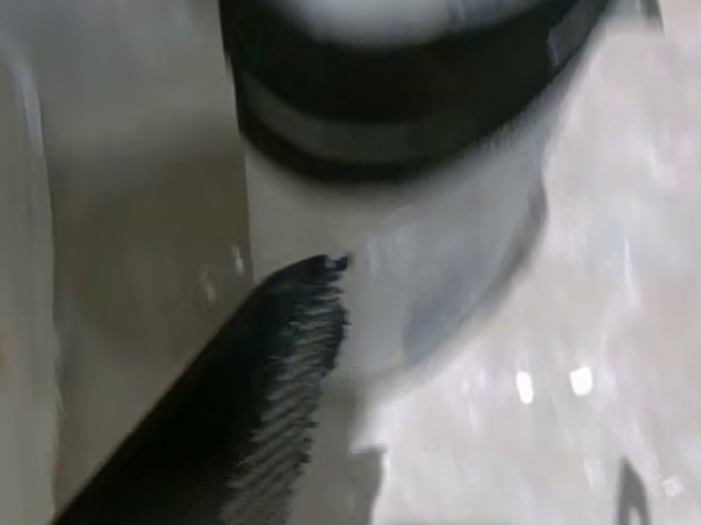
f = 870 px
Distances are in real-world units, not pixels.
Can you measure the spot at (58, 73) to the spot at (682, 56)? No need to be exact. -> roughly 248 millimetres
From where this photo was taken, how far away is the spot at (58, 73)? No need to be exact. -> roughly 345 millimetres
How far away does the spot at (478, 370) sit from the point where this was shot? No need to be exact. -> roughly 302 millimetres
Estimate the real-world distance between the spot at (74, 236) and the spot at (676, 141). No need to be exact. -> roughly 231 millimetres
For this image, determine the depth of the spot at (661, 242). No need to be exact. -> roughly 327 millimetres
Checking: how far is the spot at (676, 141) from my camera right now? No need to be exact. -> roughly 347 millimetres
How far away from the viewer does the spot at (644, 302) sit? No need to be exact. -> roughly 315 millimetres
